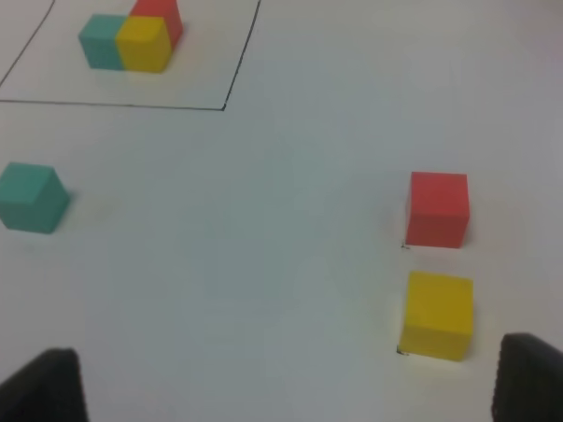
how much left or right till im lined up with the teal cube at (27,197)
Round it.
18 cm left.

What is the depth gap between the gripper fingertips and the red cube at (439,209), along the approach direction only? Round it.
27 cm.

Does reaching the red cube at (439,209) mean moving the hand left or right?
Right.

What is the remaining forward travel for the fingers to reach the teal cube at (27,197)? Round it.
32 cm.

